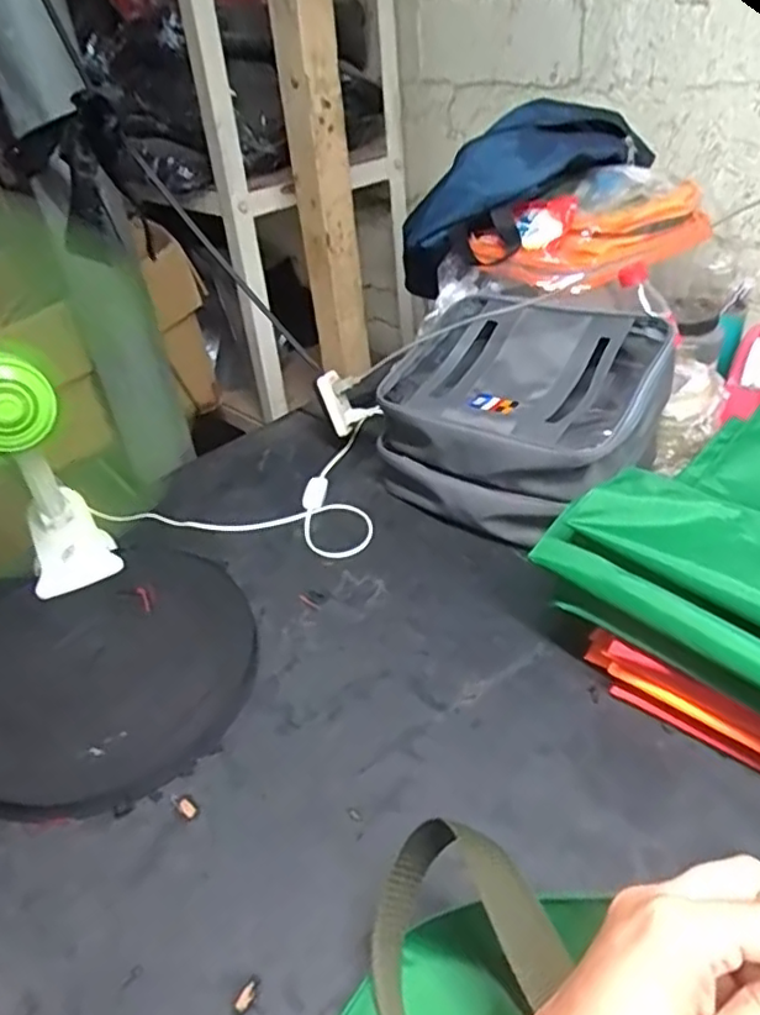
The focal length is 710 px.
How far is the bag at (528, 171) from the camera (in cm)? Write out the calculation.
Opposite edges: (405, 281), (640, 136)
True span ≈ 35.5 cm
Span in the image = √((640 - 405)² + (281 - 136)²) = 276 px
Distance from the camera = focal length × true span / span in the image = 710 × 35.5 / 276 = 91.3 cm
